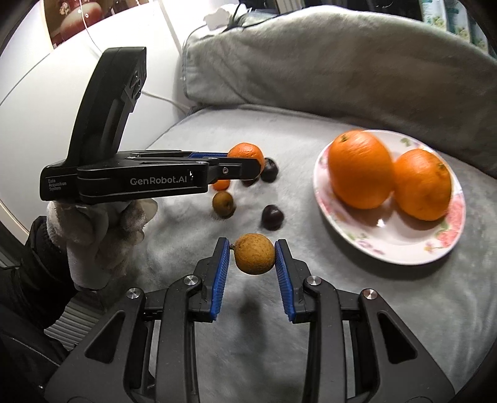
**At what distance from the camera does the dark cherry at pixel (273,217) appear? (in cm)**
18.2

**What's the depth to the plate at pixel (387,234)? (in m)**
0.142

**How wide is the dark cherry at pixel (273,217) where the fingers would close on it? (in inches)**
0.9

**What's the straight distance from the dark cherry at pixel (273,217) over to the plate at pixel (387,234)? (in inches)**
4.5

